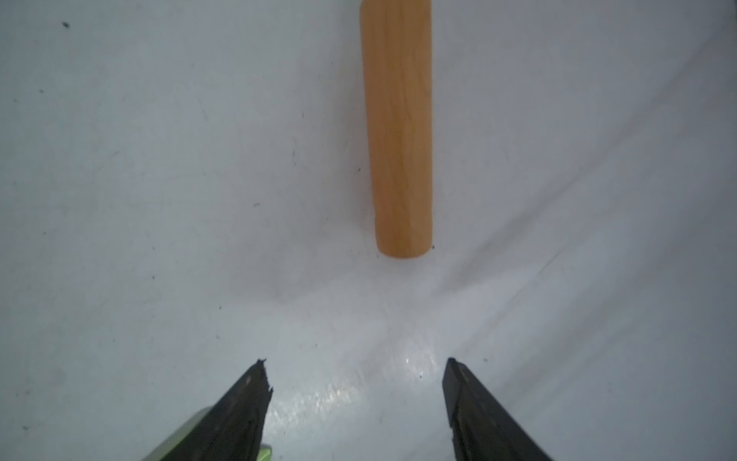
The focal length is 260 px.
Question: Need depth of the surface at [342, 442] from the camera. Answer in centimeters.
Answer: Roughly 12.8 cm.

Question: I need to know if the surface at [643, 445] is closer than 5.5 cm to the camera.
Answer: no

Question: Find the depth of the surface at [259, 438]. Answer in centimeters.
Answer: Looks like 8.4 cm.

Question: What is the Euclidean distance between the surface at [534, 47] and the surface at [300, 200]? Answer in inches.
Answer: I get 4.6 in.

